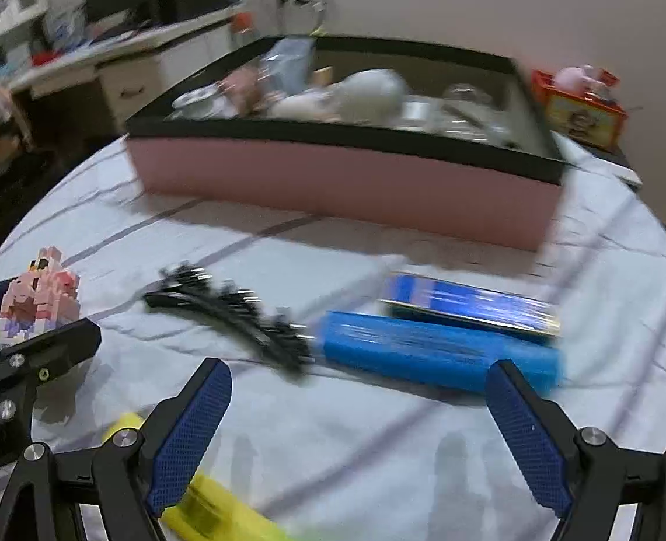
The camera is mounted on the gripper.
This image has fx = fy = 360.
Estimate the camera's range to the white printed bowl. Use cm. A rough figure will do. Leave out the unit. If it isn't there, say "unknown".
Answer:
unknown
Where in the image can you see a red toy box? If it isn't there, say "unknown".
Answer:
x=584, y=108
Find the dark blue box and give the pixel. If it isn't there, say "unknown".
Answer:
x=471, y=303
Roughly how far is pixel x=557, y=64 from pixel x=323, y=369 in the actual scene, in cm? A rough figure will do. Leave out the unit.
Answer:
136
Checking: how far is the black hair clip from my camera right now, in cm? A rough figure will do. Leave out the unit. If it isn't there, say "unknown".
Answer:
15
